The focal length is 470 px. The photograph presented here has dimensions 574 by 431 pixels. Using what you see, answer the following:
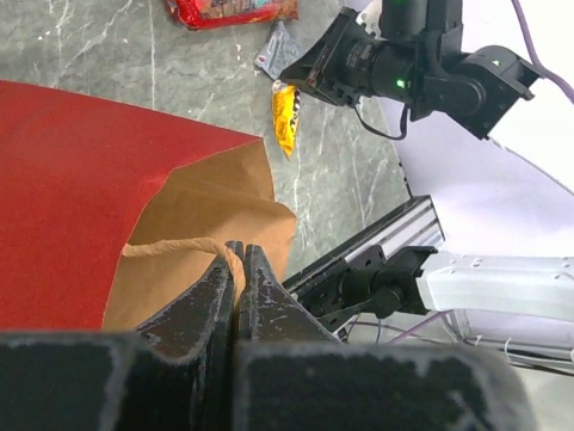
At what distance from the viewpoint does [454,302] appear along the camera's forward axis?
1.843ft

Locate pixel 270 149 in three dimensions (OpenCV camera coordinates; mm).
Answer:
(-23, -91, 643)

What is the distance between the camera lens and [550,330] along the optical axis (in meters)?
0.818

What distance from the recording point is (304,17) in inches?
28.57

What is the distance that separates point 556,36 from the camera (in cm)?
66.2

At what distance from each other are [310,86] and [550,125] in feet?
0.821

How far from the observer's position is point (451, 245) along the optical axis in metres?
0.914

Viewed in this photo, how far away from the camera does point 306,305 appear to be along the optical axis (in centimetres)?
64.9

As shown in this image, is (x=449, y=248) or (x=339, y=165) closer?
(x=339, y=165)

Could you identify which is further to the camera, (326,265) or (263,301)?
(326,265)

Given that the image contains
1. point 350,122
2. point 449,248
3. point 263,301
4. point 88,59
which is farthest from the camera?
point 449,248

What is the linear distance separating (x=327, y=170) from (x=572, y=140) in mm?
365

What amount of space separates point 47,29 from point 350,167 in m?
0.472

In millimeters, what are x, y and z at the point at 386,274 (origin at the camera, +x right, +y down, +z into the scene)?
(127, 75, 612)

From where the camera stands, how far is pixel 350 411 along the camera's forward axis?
0.032 metres

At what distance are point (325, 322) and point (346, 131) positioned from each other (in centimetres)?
30.5

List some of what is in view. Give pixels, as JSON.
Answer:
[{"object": "tan twisted-paper handle", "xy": [172, 247]}]

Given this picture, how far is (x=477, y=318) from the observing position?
0.914 meters
